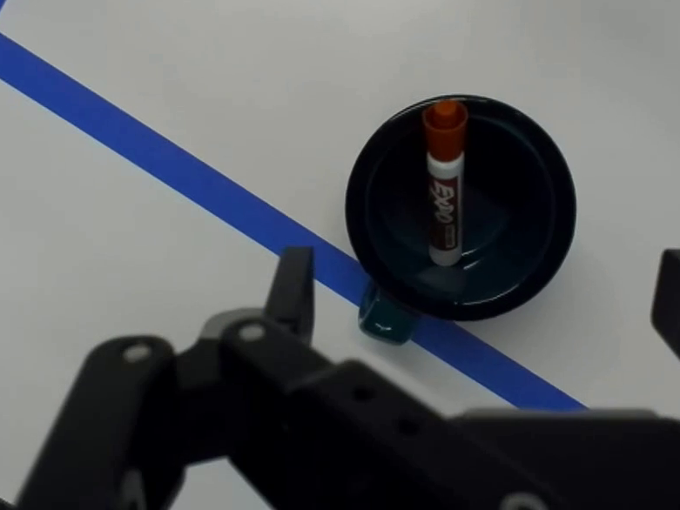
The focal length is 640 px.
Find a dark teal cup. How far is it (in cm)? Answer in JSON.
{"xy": [518, 184], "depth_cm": 32.7}
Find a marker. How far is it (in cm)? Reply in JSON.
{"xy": [445, 115], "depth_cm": 26.3}
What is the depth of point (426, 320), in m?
0.385
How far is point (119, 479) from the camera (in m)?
0.081
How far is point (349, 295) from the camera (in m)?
0.385
